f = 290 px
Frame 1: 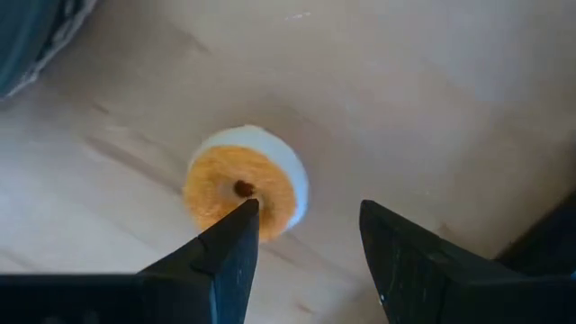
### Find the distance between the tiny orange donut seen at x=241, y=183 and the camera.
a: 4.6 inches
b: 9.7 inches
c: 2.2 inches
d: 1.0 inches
a

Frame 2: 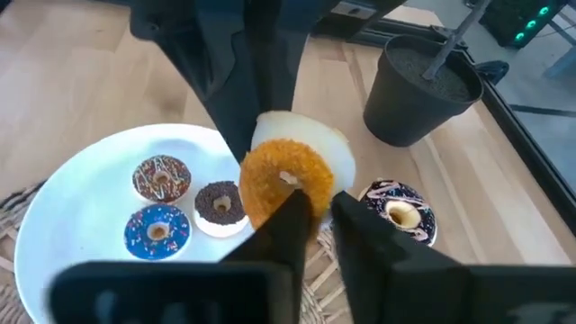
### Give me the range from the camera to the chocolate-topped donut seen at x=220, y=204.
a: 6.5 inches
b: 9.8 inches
b

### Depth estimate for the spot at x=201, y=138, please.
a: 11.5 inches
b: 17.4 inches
a

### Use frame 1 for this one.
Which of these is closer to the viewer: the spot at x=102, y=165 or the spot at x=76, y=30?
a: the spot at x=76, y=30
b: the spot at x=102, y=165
a

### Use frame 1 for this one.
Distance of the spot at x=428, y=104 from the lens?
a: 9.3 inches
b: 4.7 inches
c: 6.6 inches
b

